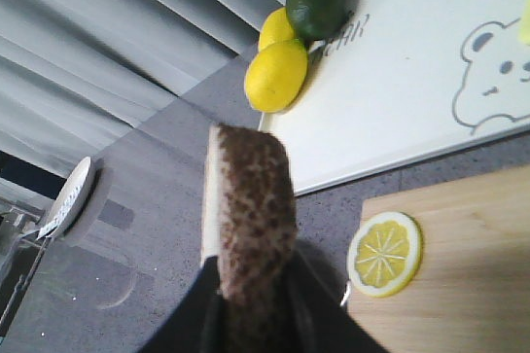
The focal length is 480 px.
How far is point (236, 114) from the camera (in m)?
0.669
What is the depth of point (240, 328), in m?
0.091
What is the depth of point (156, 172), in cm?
82.1
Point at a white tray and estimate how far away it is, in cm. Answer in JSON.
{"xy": [400, 91], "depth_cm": 41.3}
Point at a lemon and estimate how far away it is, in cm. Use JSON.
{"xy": [386, 246], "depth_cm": 31.8}
